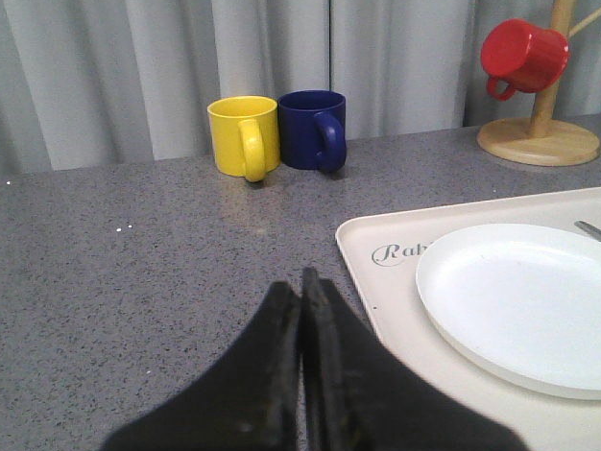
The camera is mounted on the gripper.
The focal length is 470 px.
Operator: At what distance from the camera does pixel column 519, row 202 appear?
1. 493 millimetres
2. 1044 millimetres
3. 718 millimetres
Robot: 1
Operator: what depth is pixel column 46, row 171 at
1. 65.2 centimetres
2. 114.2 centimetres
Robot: 1
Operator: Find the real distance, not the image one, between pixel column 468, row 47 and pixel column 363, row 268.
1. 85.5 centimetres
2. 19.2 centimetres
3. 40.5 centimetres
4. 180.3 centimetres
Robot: 3
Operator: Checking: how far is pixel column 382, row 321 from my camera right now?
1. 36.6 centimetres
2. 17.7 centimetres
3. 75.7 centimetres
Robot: 1
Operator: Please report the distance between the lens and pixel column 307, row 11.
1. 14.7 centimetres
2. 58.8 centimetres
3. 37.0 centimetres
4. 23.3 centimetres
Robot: 2
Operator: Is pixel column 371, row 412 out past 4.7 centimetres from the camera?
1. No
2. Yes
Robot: 2
